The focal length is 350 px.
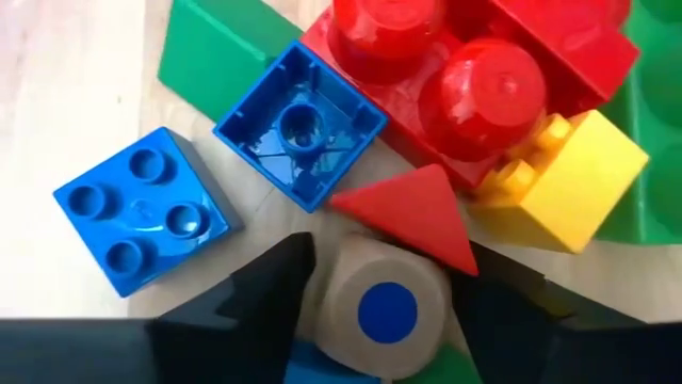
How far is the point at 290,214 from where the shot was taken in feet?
0.32

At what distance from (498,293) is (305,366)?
0.05 metres

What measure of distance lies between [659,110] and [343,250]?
0.09m

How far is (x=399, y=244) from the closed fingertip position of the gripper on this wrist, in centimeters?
2.9

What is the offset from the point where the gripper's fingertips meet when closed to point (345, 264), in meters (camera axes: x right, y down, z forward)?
(-0.010, -0.005, -0.036)

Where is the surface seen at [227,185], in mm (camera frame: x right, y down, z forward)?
(-32, -3, 94)

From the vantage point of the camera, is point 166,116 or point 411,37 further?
point 166,116

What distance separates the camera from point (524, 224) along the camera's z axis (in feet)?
0.26

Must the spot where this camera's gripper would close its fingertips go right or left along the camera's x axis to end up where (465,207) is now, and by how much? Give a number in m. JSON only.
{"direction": "right", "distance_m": 0.025}

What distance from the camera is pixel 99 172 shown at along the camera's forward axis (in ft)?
0.25

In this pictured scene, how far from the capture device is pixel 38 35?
0.09 meters

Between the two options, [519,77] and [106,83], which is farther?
[106,83]

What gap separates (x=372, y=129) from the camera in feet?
0.26

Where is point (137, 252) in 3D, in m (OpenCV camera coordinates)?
(-0.045, 0.012, 0.074)

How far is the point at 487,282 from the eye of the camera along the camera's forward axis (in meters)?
0.08

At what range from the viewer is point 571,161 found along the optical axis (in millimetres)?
72

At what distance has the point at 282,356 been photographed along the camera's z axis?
8.1 centimetres

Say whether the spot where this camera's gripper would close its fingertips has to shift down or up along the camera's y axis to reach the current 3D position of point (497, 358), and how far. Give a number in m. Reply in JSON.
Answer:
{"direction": "down", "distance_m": 0.018}

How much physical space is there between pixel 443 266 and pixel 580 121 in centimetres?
4.4

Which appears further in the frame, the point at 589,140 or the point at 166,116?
the point at 166,116

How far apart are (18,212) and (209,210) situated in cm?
5.3

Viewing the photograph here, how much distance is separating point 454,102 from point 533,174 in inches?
1.00

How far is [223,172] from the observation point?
9.4 centimetres

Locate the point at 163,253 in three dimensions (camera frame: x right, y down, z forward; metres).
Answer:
(-0.041, 0.013, 0.078)
